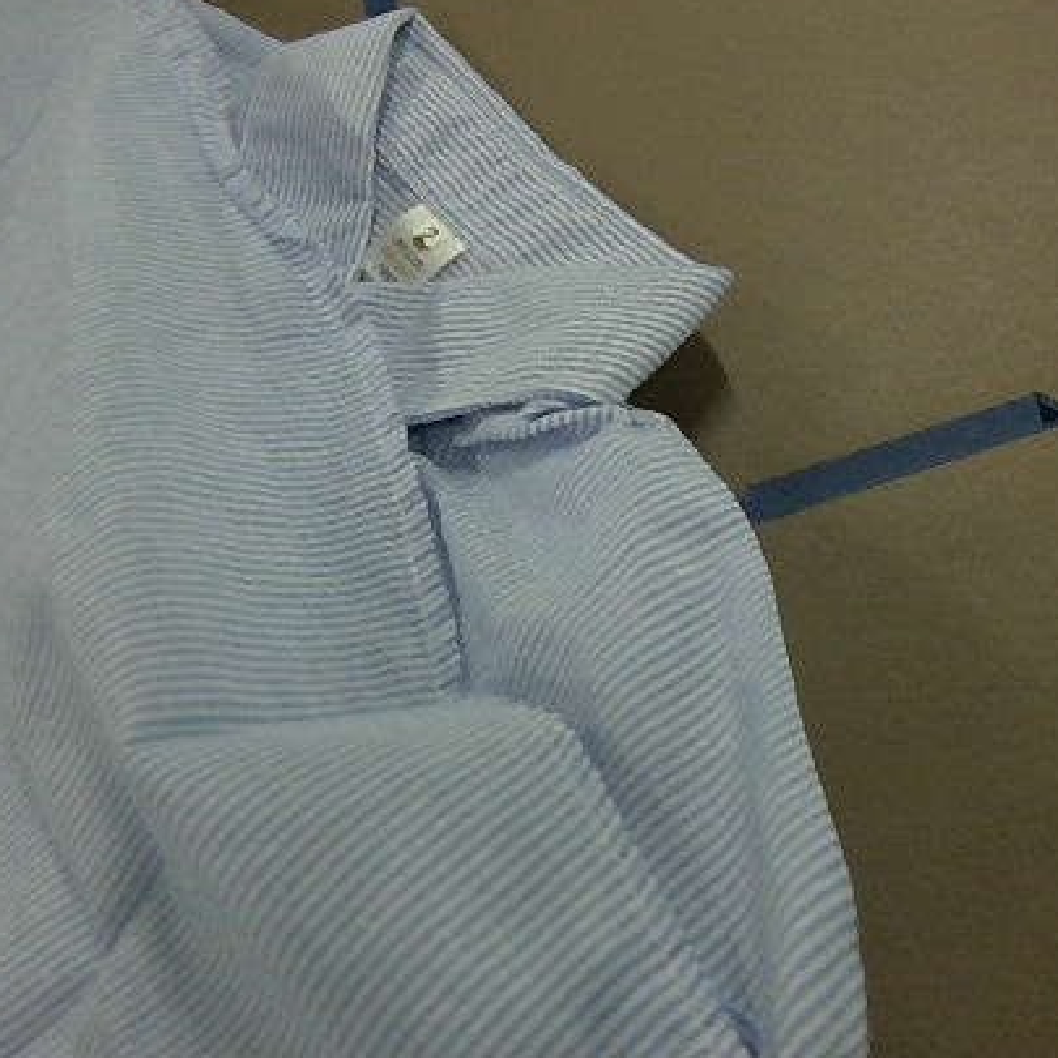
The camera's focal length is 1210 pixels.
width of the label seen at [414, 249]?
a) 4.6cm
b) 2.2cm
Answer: b) 2.2cm
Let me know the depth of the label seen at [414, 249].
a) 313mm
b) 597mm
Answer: a) 313mm
